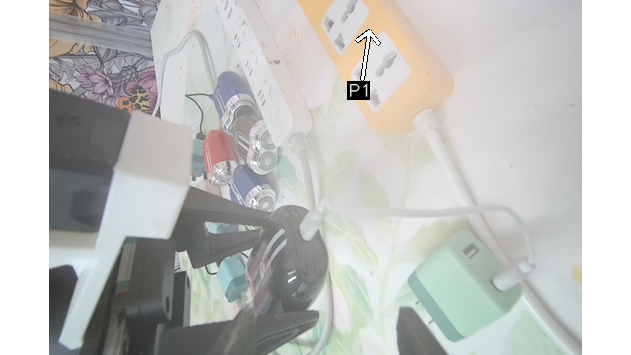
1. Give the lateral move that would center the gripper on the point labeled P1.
About 1.0 inches right, I think.
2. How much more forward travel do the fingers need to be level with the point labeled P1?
The point labeled P1: 5.1 inches.
